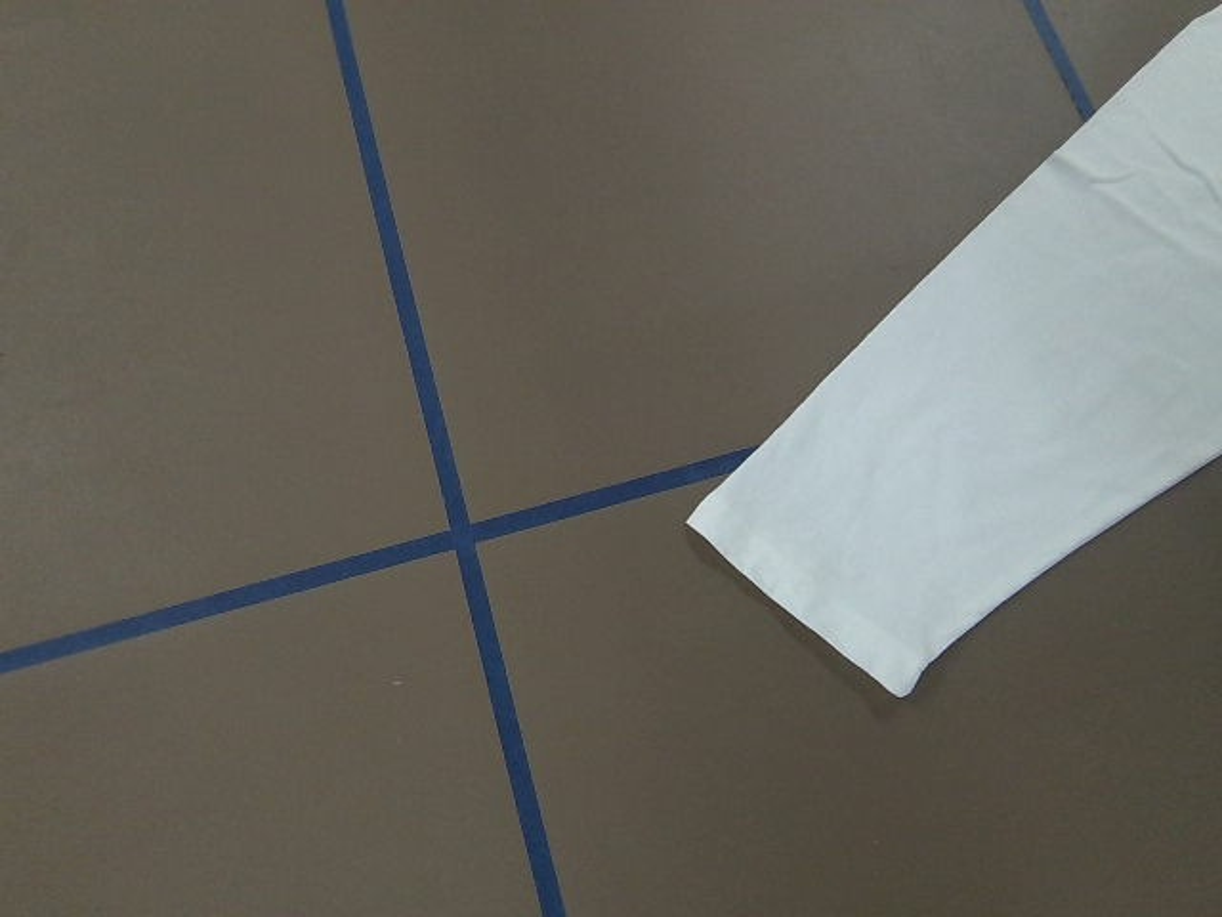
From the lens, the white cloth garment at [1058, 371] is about 46.4 cm away.
